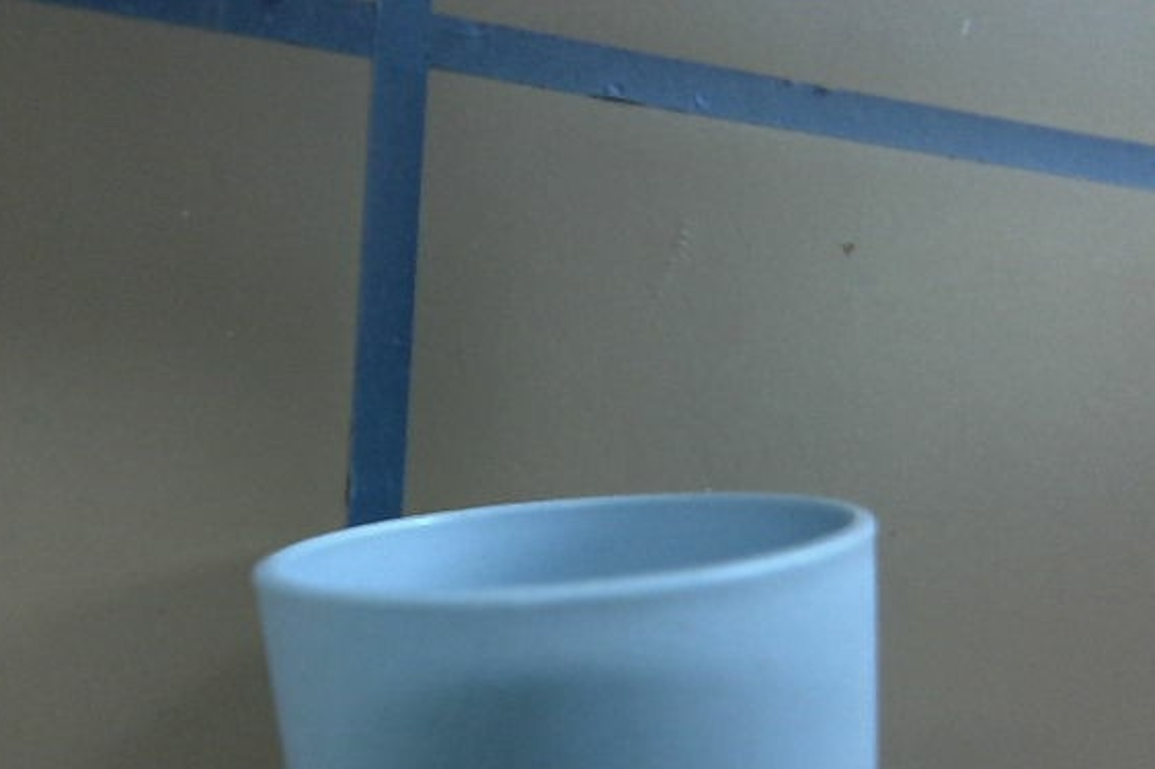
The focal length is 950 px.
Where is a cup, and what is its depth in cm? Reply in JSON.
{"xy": [577, 724], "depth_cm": 10.7}
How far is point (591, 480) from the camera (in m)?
0.18
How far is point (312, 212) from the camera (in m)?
0.16
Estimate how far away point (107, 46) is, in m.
0.15
